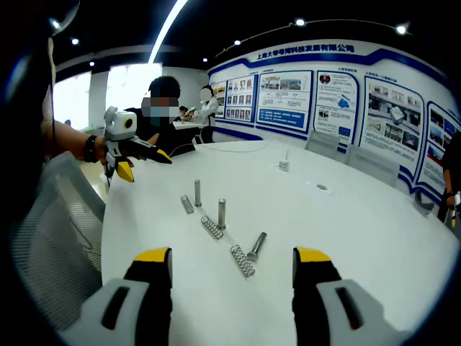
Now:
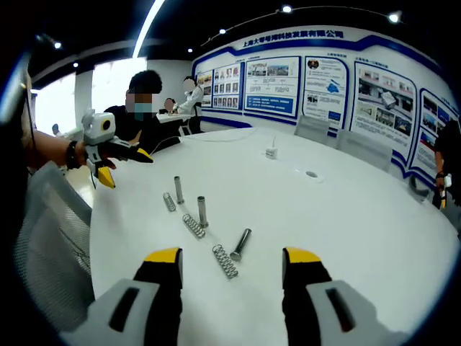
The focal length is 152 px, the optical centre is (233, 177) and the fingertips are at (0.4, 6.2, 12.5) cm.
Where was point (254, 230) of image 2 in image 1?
[268, 234]
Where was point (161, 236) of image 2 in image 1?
[178, 235]
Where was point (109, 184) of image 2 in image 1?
[128, 179]
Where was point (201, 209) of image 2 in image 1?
[220, 212]
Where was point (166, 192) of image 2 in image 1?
[184, 194]
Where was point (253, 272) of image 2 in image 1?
[267, 272]
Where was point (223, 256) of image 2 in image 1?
[241, 256]
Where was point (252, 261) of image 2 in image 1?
[267, 262]
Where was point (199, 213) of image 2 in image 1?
[219, 215]
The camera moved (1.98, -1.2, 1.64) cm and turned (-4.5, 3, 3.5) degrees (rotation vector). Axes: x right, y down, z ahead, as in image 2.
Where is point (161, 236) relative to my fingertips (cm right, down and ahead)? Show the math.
Same point in image 1: (178, 235)
Lens distortion: too large to triangulate
Estimated depth: about 21.7 cm
Right of the camera: about -11.8 cm
Down from the camera: about 9.6 cm
Offset = (right, down, depth) - fingertips = (-11.8, 9.6, 21.7) - (0.4, 6.2, 12.5) = (-12.2, 3.4, 9.2) cm
Would the fingertips close on that exact spot? no
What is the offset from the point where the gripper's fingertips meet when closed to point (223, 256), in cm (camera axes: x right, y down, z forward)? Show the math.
Same point in image 1: (241, 256)
Lens distortion: small
With the camera's turn undone = (241, 256) rotated by (4.5, -3, -3.5) degrees = (237, 241)
Shift in y = 241 - 256 = -15 px
Pixels from centre = 241 - 177 = 64 px
Depth = (focal length * move down - pixels from centre * move ahead) / shift = (152 * (-1.2) - 64 * 1.64) / (-15) = (-182.4 - 104.96) / (-15) = -287.36 / (-15) = 19.2 cm
Right of the camera: about -1.4 cm
Down from the camera: about 11.0 cm
Offset = (right, down, depth) - fingertips = (-1.4, 11.0, 19.2) - (0.4, 6.2, 12.5) = (-1.8, 4.8, 6.7) cm
Would the fingertips close on that exact spot? no
